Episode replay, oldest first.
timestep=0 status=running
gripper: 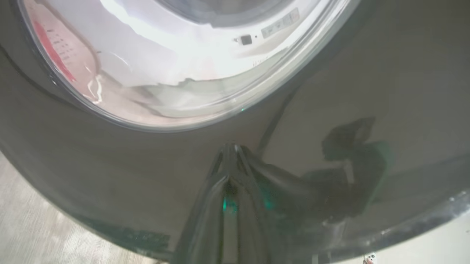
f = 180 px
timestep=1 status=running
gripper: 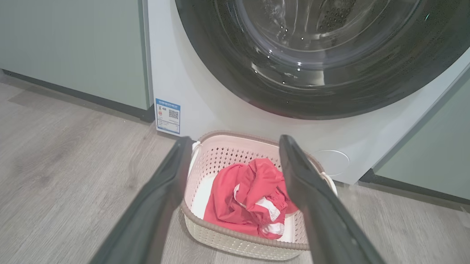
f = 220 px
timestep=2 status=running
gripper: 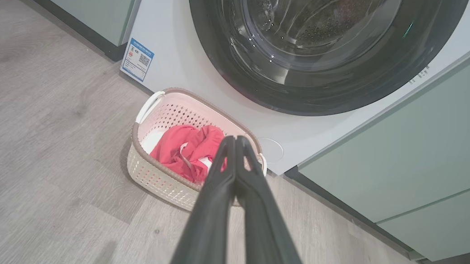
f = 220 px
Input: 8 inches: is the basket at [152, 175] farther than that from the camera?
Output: yes
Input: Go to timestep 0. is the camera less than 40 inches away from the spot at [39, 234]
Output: yes
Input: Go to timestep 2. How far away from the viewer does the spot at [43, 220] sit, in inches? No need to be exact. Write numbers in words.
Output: sixteen inches
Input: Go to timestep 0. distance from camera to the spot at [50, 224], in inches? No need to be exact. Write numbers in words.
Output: seventeen inches
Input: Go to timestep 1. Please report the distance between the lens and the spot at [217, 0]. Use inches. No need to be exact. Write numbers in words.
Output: fifteen inches
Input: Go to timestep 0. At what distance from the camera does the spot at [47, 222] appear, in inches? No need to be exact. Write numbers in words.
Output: seventeen inches
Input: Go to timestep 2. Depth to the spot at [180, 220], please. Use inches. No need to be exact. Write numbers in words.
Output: twenty-one inches
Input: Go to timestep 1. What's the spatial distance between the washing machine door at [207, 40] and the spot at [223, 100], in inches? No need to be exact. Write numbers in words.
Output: six inches
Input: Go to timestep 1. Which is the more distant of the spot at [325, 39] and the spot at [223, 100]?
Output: the spot at [223, 100]
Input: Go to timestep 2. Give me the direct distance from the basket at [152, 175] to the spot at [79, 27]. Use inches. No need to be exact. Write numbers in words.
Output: twenty-one inches
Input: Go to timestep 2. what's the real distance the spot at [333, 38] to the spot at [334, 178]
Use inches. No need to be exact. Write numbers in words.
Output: eighteen inches
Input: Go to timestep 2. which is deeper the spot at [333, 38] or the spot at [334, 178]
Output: the spot at [334, 178]
